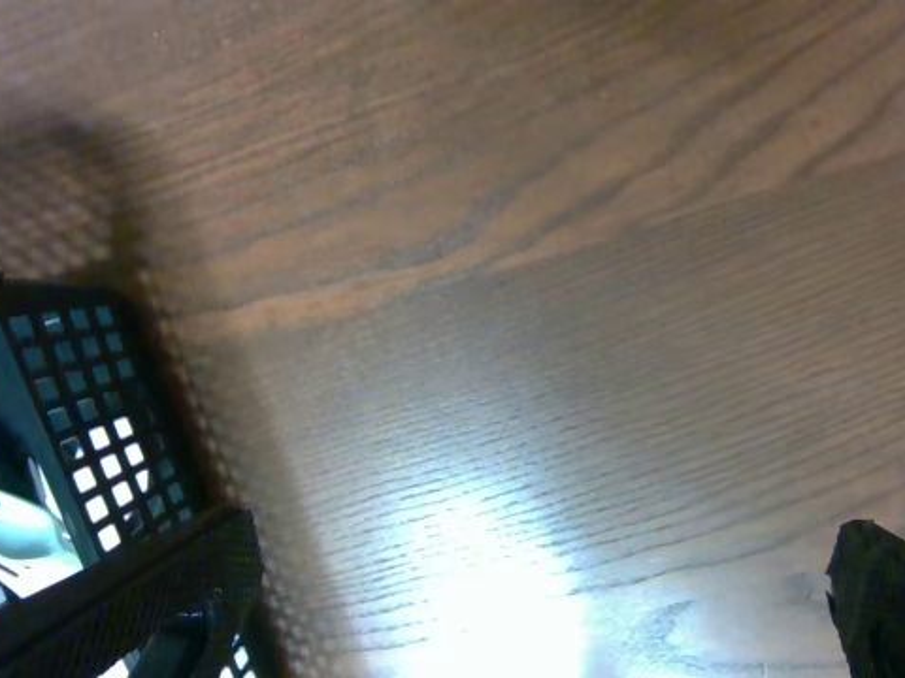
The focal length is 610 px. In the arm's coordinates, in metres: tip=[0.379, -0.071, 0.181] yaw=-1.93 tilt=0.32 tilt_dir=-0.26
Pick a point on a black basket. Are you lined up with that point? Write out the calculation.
Black basket: at (112, 452)
Spot straight below the gripper: (554, 367)
Error right in the image ≈ -0.178 m
Error up in the image ≈ -0.030 m
Image right, in the arm's axes = (cos(yaw), sin(yaw)) = (cos(-1.93), sin(-1.93)) = (-0.352, -0.936)
Image up, in the arm's axes = (-sin(yaw), cos(yaw)) = (0.936, -0.352)
Move = error right × image right + error up × image up = -0.178 × (-0.352, -0.936) + (-0.030) × (0.936, -0.352) = (0.035, 0.177) m
Goal = tip + move = (0.379, -0.071) + (0.035, 0.177) = (0.414, 0.106) m
Distance to move = √(0.035² + 0.177²) = 0.180 m
Lined up (within 0.02 m)? 0.180 ≥ 0.02, so no
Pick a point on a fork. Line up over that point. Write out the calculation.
Fork: at (10, 530)
Spot straight below the gripper: (554, 367)
Error right in the image ≈ -0.251 m
Error up in the image ≈ -0.077 m
Image right, in the arm's axes = (cos(yaw), sin(yaw)) = (cos(-1.93), sin(-1.93)) = (-0.352, -0.936)
Image up, in the arm's axes = (-sin(yaw), cos(yaw)) = (0.936, -0.352)
Move = error right × image right + error up × image up = -0.251 × (-0.352, -0.936) + (-0.077) × (0.936, -0.352) = (0.016, 0.262) m
Goal = tip + move = (0.379, -0.071) + (0.016, 0.262) = (0.395, 0.191) m
Distance to move = √(0.016² + 0.262²) = 0.262 m
Lined up to begin with (within 0.02 m)? 0.262 ≥ 0.02, so no
